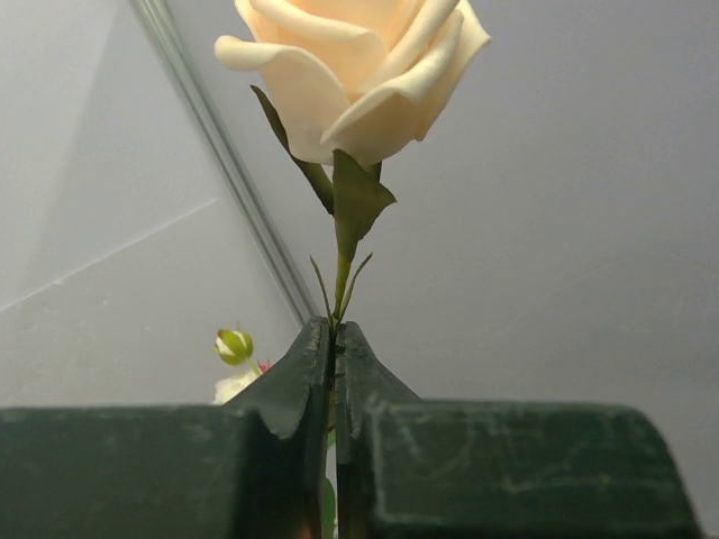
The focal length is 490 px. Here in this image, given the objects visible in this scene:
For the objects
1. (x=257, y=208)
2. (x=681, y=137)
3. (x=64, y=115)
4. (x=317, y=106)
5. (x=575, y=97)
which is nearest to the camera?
(x=317, y=106)

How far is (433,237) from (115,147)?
44.6cm

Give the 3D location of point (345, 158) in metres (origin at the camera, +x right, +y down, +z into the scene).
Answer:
(-0.003, -0.024, 0.108)

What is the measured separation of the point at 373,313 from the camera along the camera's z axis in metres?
0.76

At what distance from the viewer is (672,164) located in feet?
1.51

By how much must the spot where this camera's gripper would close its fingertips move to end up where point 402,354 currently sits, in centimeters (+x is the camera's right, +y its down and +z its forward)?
(7.6, 11.4, 61.7)

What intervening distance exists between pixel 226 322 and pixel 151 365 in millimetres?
131

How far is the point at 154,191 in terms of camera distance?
0.68m

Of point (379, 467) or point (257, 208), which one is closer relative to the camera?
point (379, 467)

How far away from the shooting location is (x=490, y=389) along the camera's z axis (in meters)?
0.70

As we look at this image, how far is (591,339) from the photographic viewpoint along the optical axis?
0.58m

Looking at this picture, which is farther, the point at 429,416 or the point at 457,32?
the point at 457,32

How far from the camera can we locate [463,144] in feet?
1.84

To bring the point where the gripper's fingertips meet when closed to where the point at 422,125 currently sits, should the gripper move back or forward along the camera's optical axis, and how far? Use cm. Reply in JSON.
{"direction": "back", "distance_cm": 4.0}

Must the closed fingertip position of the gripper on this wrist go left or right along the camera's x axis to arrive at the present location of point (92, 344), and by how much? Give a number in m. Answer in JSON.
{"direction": "left", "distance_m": 0.325}

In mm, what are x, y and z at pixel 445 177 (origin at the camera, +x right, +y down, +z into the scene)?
(103, -110, 590)

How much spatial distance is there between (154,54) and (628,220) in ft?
2.19

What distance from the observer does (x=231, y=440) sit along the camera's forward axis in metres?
0.03

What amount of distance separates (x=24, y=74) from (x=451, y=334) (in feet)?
2.12

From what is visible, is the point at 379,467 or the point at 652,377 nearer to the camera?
the point at 379,467

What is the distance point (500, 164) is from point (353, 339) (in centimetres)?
47.4

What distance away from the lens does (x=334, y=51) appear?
101 millimetres

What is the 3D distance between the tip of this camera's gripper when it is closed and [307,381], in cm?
5.7

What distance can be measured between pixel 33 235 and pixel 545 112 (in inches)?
23.39

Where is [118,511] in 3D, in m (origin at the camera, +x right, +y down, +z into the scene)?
(-0.015, 0.015, 0.029)

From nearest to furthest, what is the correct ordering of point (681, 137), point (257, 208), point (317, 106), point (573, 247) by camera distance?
point (317, 106) < point (681, 137) < point (573, 247) < point (257, 208)

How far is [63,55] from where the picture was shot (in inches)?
24.01
